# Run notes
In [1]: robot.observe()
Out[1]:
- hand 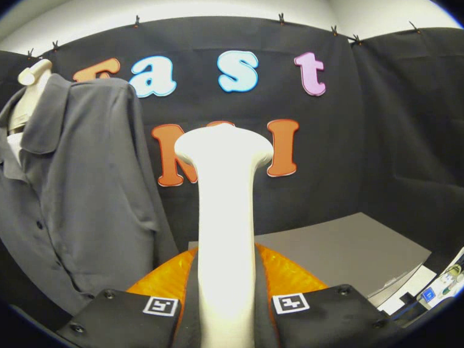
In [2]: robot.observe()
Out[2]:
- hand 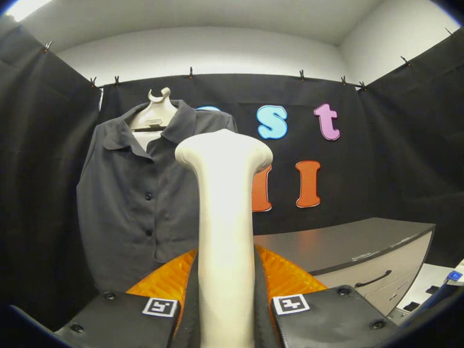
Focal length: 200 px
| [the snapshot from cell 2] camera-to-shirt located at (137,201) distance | 435 mm |
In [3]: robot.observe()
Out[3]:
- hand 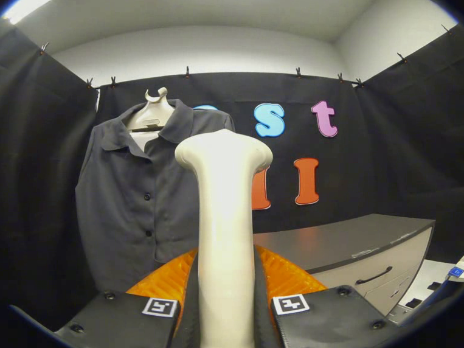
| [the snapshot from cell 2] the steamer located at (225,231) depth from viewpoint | 116 mm |
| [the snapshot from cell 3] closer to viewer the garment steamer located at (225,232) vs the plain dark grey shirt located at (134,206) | the garment steamer |
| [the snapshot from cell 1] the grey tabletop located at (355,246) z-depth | 382 mm |
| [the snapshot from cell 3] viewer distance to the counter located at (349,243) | 425 mm |
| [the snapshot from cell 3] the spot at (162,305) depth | 62 mm |
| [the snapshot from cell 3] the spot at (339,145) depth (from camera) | 1200 mm |
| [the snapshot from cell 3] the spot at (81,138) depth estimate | 1004 mm |
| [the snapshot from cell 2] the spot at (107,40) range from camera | 1627 mm |
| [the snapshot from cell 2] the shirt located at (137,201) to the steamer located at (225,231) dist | 391 mm |
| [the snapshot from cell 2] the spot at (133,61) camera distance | 1616 mm |
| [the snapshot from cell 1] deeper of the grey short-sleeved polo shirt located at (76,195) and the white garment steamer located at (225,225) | the grey short-sleeved polo shirt |
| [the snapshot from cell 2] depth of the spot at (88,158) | 450 mm |
